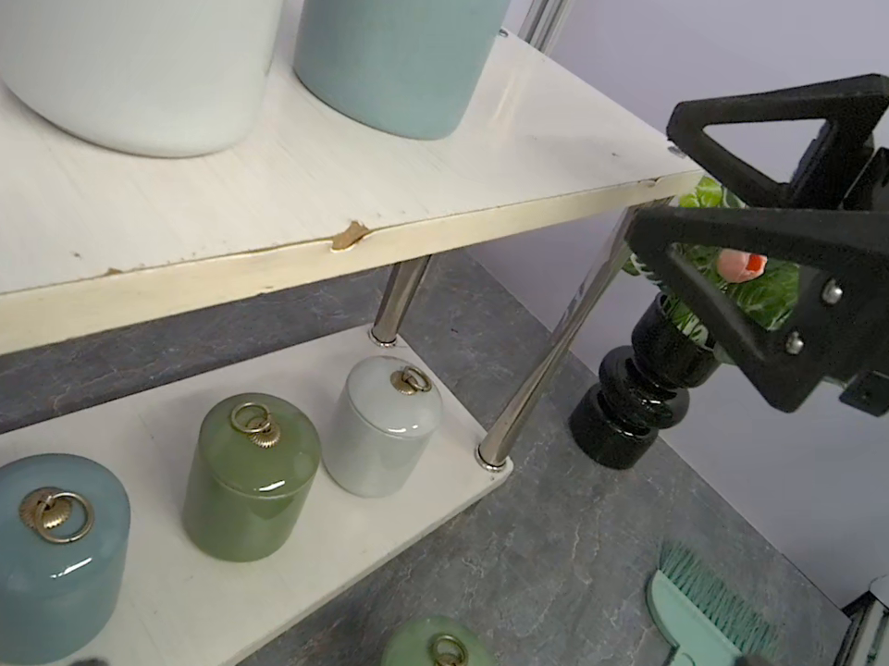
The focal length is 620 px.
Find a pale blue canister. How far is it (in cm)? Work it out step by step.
Pixel: (42, 523)
Edges: (41, 454), (41, 662)
Span in pixels = 662 - 454 = 208 px
Actual span ≈ 10.0 cm
Distance = focal length · actual span / span in pixels = 620 · 10.0 / 208 = 29.8 cm
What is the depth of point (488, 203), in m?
0.238
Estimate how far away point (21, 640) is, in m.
0.306
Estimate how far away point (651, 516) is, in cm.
68.1
